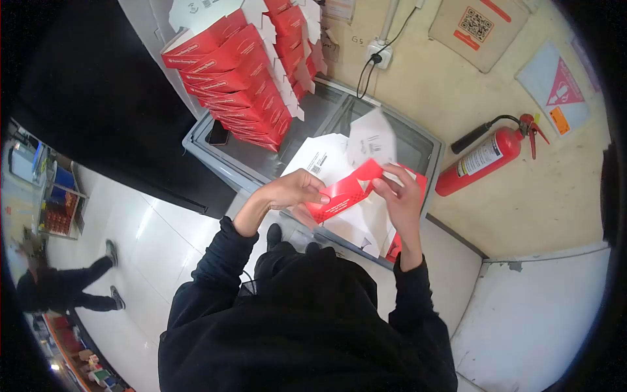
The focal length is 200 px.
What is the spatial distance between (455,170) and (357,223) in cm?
55.4

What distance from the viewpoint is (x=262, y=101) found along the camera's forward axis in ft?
1.547

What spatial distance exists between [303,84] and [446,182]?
735 mm

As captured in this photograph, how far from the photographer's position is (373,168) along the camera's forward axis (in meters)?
0.337

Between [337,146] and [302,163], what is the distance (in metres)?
0.119

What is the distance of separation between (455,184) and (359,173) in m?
0.679

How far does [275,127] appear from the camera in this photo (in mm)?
566

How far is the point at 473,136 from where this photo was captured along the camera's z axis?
529 millimetres

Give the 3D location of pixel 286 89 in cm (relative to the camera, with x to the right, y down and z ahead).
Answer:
(-6.1, -28.7, 49.5)

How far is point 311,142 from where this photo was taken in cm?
60.3

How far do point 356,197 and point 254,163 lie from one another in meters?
1.099

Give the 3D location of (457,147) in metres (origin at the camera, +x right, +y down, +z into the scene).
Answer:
(0.577, -0.183, 0.615)

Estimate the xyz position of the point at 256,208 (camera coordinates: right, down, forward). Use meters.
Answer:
(-0.090, 0.025, 0.341)

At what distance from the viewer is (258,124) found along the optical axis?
51.3cm

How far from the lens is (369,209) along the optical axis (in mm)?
550

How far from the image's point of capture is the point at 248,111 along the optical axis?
1.524ft

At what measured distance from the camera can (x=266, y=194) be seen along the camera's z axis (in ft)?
1.106

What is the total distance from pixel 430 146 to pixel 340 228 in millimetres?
514
